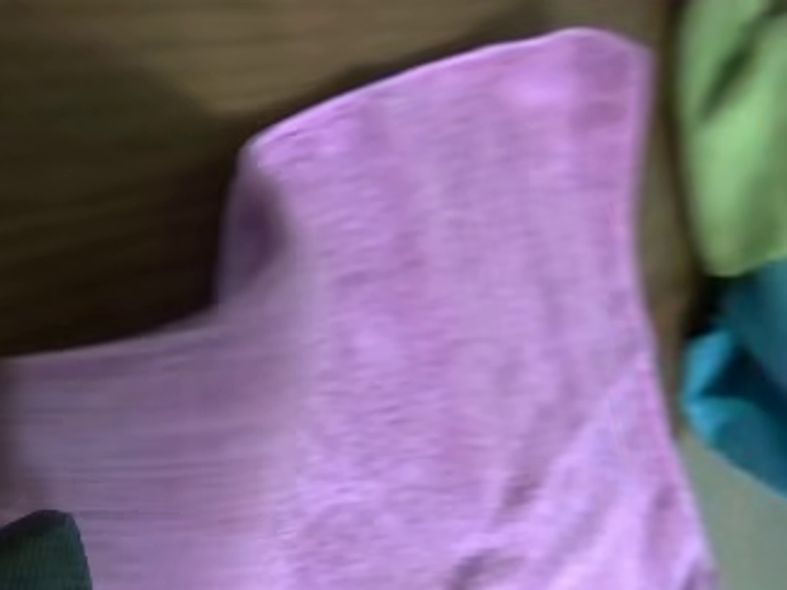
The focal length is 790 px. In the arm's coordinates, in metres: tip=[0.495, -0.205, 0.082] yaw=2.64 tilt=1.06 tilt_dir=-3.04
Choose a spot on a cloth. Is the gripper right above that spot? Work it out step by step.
Cloth: pixel (756, 379)
Going straight down, the gripper lands at: (96, 478)
Gap right in the picture ~ 0.355 m
Gap up in the picture ~ 0.001 m
Picture right, in the arm's axes = (cos(yaw), sin(yaw)) = (cos(2.64), sin(2.64)) = (-0.877, 0.481)
Picture up, in the arm's axes = (-sin(yaw), cos(yaw)) = (-0.481, -0.877)
Move = gap right * picture right + gap up * picture up = 0.355 * (-0.877, 0.481) + 0.001 * (-0.481, -0.877) = (-0.312, 0.170) m
Goal = tip + move = (0.495, -0.205) + (-0.312, 0.170) = (0.183, -0.035) m
Length of the move = sqrt((-0.312)**2 + 0.170**2) = 0.355 m
Lined up (within 0.02 m)? 0.355 >= 0.02, so no
